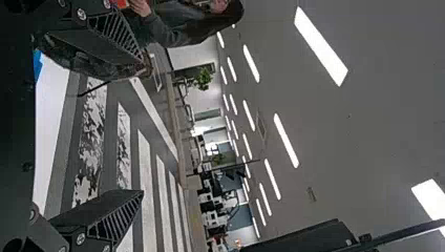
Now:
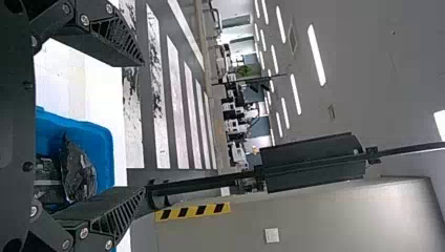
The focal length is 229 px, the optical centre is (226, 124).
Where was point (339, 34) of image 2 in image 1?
[302, 119]
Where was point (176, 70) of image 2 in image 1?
[147, 164]
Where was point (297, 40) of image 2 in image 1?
[265, 127]
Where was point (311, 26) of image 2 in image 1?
[276, 114]
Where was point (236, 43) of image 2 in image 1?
[210, 133]
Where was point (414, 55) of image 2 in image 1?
[372, 133]
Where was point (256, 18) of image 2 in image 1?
[226, 110]
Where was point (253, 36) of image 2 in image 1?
[225, 126]
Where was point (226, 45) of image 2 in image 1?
[200, 136]
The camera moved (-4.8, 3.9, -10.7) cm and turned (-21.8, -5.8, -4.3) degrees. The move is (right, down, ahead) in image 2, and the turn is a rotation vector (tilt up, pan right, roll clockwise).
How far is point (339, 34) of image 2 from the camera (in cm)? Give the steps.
Match in image 1: (302, 119)
Lens distortion: small
With the camera's turn undone = (302, 119) rotated by (21.8, 5.8, 4.3) degrees = (340, 32)
Shift in y = 32 - 34 = -2 px, too small to triangulate
Depth: about 354.1 cm
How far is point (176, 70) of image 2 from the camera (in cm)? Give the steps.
Match in image 1: (147, 164)
Lens distortion: small
With the camera's turn undone = (147, 164) rotated by (21.8, 5.8, 4.3) degrees = (172, 71)
Shift in x = 172 - 176 = -4 px, too small to triangulate
Depth: about 408.8 cm
